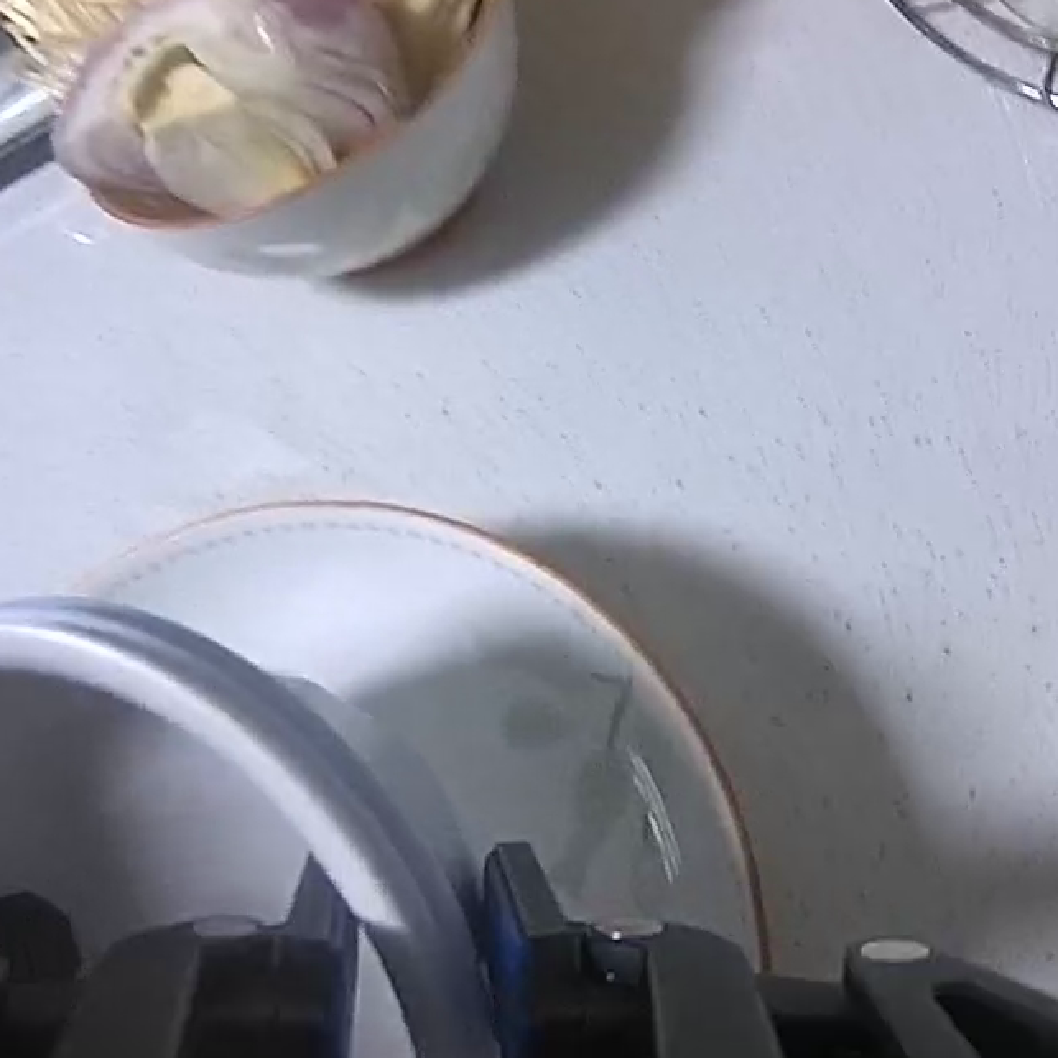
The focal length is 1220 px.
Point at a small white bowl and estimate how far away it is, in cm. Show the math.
Location: (400, 186)
Endpoints: (186, 256), (516, 81)
Size in pixels = √((516 − 186)² + (256 − 81)²) = 374 px
True size ≈ 8.9 cm
Distance from the camera = focal length × true size / size in pixels = 1220 × 8.9 / 374 = 29.0 cm
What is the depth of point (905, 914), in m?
0.208
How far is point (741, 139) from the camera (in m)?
0.293
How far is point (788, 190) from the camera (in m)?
0.281
